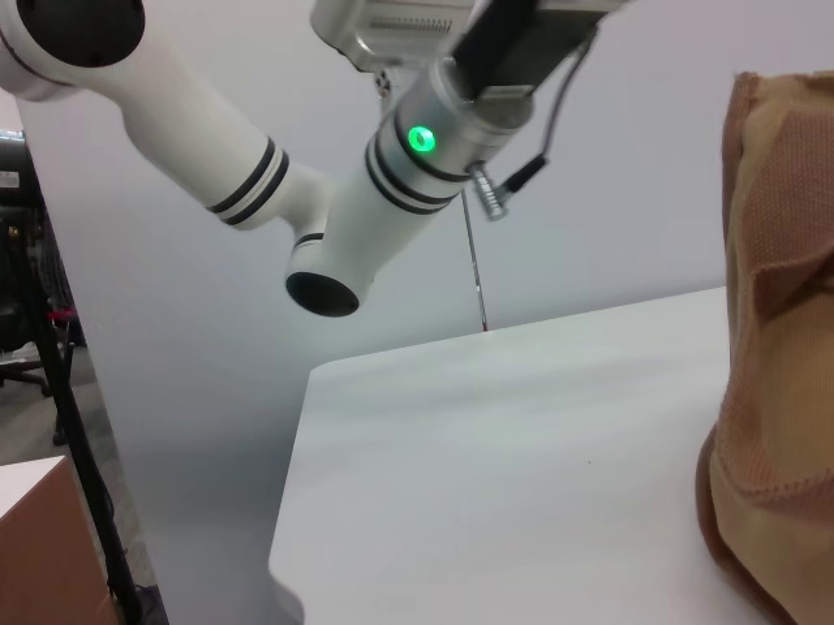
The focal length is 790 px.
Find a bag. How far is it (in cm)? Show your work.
Pixel: (777, 365)
Edge pixels: (765, 77), (765, 591)
Size in pixels = 591 − 77 = 514 px
Physical size ≈ 24.3 cm
Depth = focal length × physical size / size in pixels = 790 × 24.3 / 514 = 37.3 cm
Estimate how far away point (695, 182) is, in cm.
83.2
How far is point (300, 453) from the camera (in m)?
0.633
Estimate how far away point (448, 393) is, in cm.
69.8
